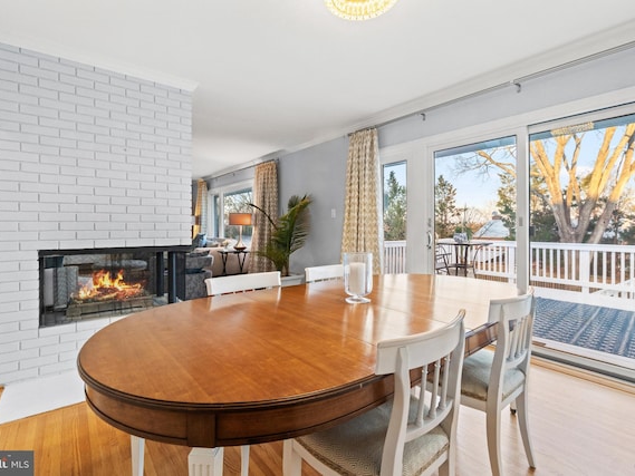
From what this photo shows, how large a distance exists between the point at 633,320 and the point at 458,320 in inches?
102

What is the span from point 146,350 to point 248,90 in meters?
2.89

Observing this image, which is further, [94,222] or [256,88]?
[256,88]

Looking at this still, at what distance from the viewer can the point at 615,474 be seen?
1.54 meters

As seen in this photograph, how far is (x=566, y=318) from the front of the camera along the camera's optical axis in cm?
300

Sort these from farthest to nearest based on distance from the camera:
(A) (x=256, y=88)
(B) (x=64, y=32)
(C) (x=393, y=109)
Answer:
(C) (x=393, y=109), (A) (x=256, y=88), (B) (x=64, y=32)

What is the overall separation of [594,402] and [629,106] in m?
2.00

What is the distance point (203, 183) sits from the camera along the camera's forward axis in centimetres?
890

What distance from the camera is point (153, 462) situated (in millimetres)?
1598

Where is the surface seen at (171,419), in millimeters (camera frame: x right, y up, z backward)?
(-315, -392, -730)

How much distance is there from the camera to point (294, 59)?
8.82ft

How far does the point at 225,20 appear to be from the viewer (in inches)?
85.9

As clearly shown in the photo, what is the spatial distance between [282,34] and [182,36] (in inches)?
27.6

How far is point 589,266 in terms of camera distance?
2760 millimetres

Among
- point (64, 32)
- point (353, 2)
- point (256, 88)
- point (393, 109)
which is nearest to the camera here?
point (353, 2)

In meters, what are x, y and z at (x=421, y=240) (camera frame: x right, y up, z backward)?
(1.13, -0.02, -3.71)

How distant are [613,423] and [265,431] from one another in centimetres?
221

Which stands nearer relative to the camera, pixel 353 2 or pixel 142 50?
pixel 353 2

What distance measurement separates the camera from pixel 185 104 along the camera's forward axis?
3.15 m

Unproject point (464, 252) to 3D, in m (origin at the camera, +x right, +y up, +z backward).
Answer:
(1.53, -0.15, -3.55)

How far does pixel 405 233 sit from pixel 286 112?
6.42ft

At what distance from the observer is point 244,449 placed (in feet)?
4.20
